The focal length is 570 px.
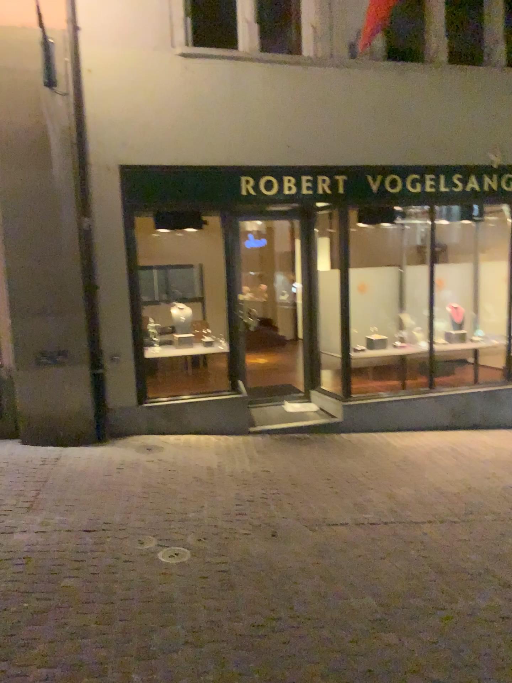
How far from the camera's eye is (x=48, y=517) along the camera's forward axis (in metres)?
3.86

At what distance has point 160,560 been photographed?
11.0 feet

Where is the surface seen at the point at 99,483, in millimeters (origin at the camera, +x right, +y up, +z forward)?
(-1249, -1190, 4531)

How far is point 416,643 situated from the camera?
267 centimetres

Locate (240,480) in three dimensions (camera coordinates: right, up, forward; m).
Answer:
(-0.13, -1.24, 4.80)

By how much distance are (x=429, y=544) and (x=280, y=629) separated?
1444 mm

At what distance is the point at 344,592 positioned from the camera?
3.09 m

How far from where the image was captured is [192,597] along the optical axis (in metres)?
2.96

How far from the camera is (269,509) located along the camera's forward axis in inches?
166

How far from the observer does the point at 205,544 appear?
11.8ft

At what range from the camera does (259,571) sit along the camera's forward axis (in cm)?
328

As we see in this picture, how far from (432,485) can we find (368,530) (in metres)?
1.18

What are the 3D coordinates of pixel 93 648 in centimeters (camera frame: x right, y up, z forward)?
(-71, -138, 250)

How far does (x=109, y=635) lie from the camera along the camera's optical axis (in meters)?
2.60
